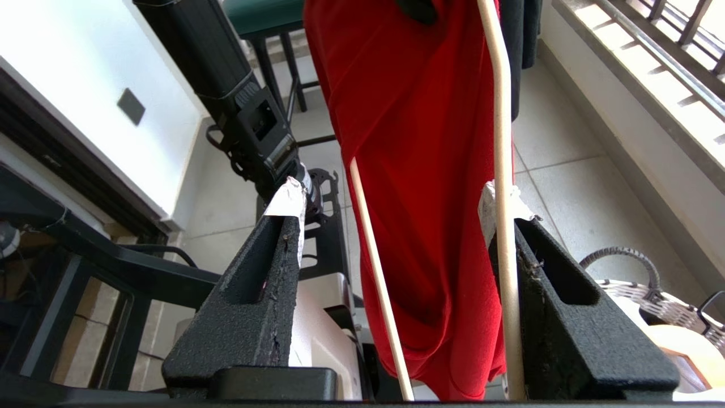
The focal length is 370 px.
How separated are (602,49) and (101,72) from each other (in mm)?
1578

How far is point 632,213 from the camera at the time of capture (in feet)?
3.469

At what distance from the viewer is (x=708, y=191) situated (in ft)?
2.660

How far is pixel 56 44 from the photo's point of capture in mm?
1034

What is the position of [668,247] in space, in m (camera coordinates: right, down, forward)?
(0.816, 0.117, 0.970)

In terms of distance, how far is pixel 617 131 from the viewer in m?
1.122

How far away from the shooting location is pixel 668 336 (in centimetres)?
54.5

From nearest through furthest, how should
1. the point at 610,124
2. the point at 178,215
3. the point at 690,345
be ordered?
the point at 690,345 < the point at 610,124 < the point at 178,215

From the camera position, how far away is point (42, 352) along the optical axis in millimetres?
193

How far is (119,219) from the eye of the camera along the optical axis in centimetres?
127.9

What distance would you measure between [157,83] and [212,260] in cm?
75.9

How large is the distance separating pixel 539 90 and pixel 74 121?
1618mm

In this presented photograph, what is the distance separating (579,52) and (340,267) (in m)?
1.195

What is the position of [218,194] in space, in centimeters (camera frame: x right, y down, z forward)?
(-61.4, -4.2, 154.9)

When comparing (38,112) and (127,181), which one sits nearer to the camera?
(38,112)

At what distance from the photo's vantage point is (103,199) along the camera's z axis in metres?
1.209

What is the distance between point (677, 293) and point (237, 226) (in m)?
1.368

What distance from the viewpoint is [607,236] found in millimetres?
1030

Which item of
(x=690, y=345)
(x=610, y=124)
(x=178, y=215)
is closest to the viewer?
(x=690, y=345)

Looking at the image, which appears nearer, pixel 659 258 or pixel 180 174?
pixel 659 258

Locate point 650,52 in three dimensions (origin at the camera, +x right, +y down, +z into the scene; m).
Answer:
(0.801, -0.422, 1.012)

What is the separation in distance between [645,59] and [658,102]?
0.187 meters
